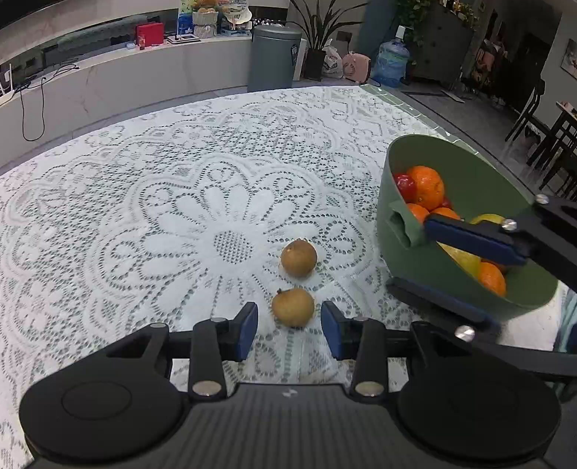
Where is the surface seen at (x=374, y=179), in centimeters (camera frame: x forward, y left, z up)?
(31.3, -10.1, 6.6)

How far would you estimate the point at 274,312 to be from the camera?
17.6 cm

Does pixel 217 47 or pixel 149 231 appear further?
pixel 217 47

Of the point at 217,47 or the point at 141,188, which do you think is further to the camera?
the point at 217,47

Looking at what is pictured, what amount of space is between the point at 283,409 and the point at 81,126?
1.493m

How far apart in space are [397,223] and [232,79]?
1.541m

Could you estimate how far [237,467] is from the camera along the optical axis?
0.036 m

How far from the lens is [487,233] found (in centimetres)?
10.7

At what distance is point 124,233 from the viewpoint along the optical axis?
20.8 centimetres

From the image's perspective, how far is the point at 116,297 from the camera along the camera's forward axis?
171 mm

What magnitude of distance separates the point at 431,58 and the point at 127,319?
3093 mm

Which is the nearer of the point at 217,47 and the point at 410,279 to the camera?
the point at 410,279

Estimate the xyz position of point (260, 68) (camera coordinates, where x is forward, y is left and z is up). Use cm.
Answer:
(125.3, 14.6, 86.8)

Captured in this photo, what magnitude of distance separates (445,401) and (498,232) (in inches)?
3.70

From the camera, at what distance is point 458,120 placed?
1.922m

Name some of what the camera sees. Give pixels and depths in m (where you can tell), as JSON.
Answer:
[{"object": "piled oranges", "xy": [428, 187], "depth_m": 0.231}, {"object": "yellow fruit", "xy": [462, 259]}, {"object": "deep green plastic bowl", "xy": [413, 264], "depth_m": 0.167}, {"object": "grey bin", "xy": [275, 57], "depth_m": 1.185}, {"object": "red fruit", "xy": [404, 185]}, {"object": "long pale counter", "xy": [102, 80], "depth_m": 0.917}]

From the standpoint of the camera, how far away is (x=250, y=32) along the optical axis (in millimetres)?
1275

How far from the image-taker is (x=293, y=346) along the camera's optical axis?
0.173 m
